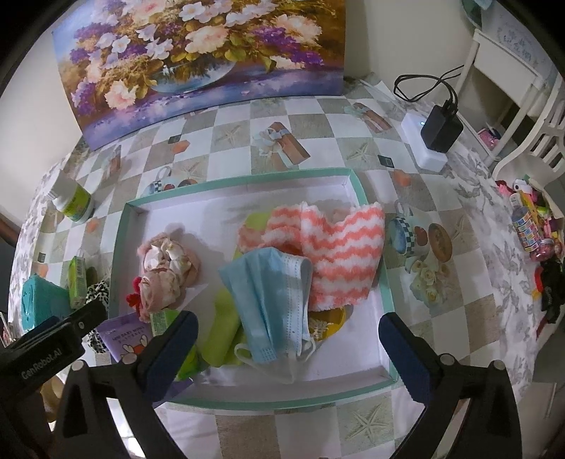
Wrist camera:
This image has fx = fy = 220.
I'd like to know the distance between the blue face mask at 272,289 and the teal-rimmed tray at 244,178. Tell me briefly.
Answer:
roughly 13.5 cm
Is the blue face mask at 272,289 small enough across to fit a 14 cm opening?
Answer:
yes
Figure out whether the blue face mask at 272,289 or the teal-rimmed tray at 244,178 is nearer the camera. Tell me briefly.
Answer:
Looks like the blue face mask.
